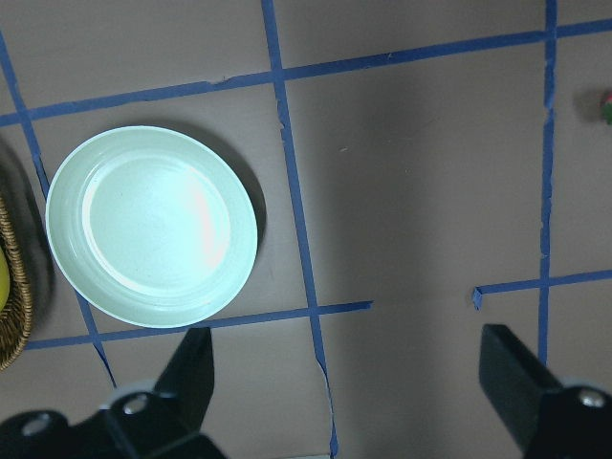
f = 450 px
Q1. Not the pixel distance, the real one: how far is the spot at (432, 445) from the spot at (292, 399) in cm? Format: JSON
A1. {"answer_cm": 18}

Q2. Distance from the spot at (296, 226) to the spot at (528, 257) in cm? Format: JSON
A2. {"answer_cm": 23}

Q3. I need to know which is nearer the camera, the spot at (432, 445) or the spot at (3, 367). Format: JSON
A3. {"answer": "spot at (3, 367)"}

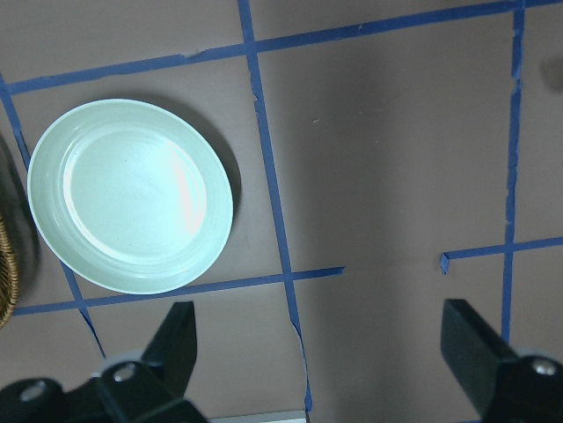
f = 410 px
Q4. Not the pixel distance, the real one: how far is the spot at (18, 314) from the spot at (35, 211) in cm? Format: JSON
A4. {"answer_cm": 15}

Q5. Distance from the spot at (129, 209) to the spot at (377, 391) in cm? Format: JSON
A5. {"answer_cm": 36}

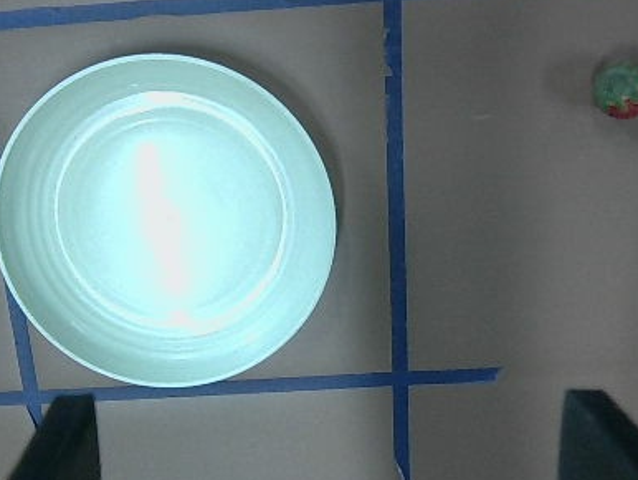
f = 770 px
Q6. Not the pixel distance, the real one: how far is the spot at (425, 371) from the spot at (197, 179) in cm? Format: JSON
A6. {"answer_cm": 19}

Q7. Distance from the spot at (501, 85) to the spot at (549, 171) in cm? Format: JSON
A7. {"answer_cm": 6}

